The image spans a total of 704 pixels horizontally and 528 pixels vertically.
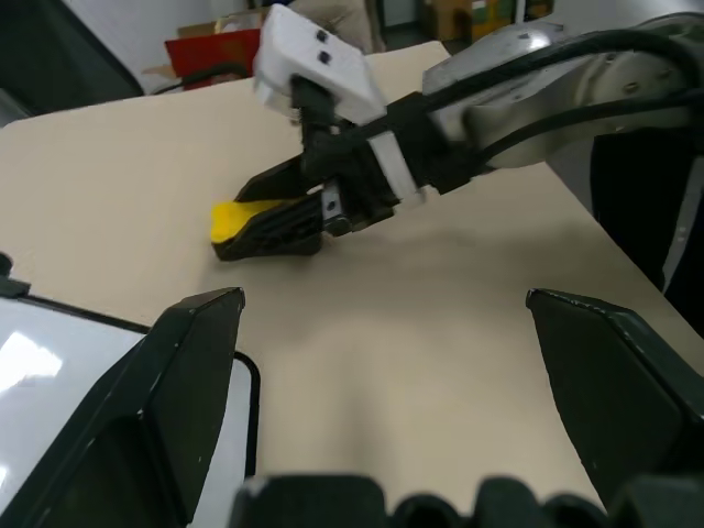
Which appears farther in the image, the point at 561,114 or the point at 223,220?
the point at 223,220

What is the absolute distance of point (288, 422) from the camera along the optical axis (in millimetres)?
201

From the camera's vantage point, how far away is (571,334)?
0.085m

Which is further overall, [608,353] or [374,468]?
[374,468]

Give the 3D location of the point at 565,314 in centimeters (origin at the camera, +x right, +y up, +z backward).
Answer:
(4.3, -1.0, -8.7)

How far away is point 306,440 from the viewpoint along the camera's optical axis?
194 millimetres

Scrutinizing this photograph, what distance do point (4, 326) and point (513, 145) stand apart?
22.9 cm

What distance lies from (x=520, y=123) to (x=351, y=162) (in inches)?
3.20

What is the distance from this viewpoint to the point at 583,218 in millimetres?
288

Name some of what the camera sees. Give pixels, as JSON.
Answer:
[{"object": "red box", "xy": [210, 50]}]

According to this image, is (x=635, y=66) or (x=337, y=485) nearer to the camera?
(x=337, y=485)

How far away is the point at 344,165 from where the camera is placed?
215mm

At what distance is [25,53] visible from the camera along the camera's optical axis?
2.794ft

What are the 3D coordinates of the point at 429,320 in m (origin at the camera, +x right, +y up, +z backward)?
(0.042, -0.030, -0.239)

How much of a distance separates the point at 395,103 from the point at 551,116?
0.236 feet

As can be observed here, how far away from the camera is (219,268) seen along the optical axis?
0.949 ft

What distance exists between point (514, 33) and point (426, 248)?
0.127m

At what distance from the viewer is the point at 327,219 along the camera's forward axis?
0.702ft
